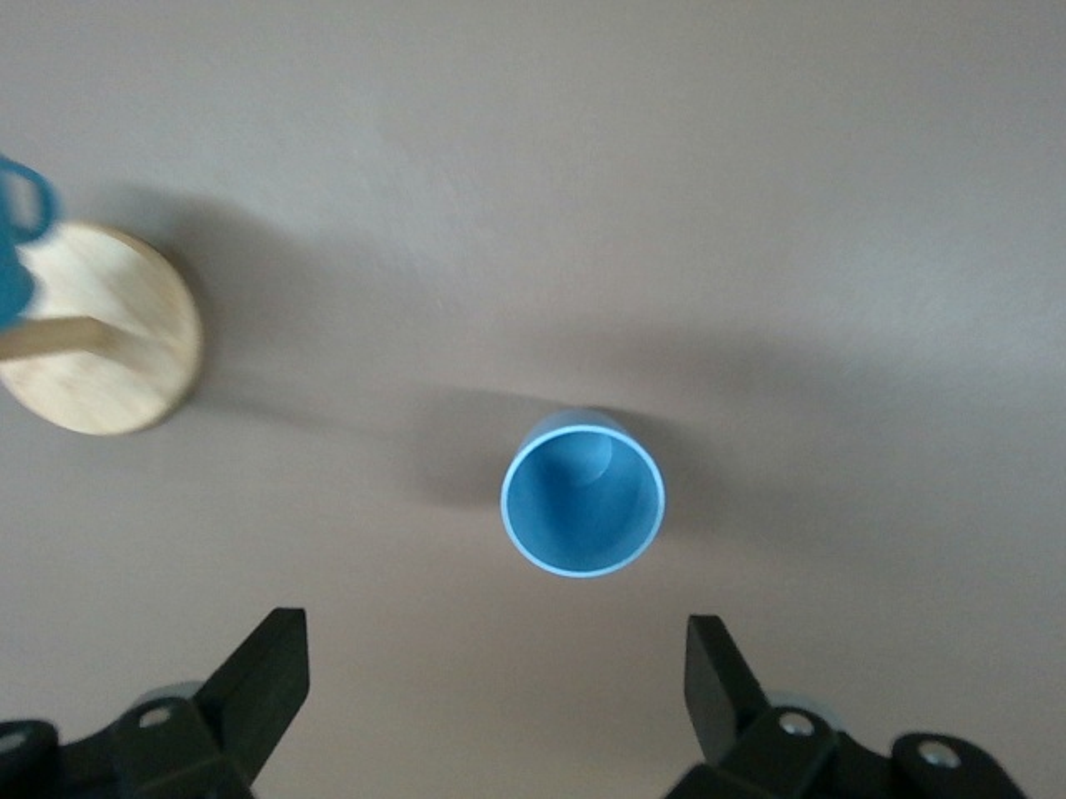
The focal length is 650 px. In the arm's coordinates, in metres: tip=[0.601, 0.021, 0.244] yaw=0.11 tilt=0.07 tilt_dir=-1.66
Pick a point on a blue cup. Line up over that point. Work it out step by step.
Blue cup: pixel (583, 498)
Where the gripper would land: (526, 448)
Gap right in the picture ≈ 0.035 m
Gap up in the picture ≈ -0.032 m
Picture right, in the arm's axes = (cos(yaw), sin(yaw)) = (cos(0.11), sin(0.11)) = (0.994, 0.110)
Picture up, in the arm's axes = (-sin(yaw), cos(yaw)) = (-0.110, 0.994)
Move = gap right × picture right + gap up × picture up = 0.035 × (0.994, 0.110) + (-0.032) × (-0.110, 0.994) = (0.038, -0.028) m
Goal = tip + move = (0.601, 0.021) + (0.038, -0.028) = (0.639, -0.007) m
Distance to move = √(0.038² + (-0.028)²) = 0.047 m
Lined up before moving (within 0.02 m)? 0.047 ≥ 0.02, so no
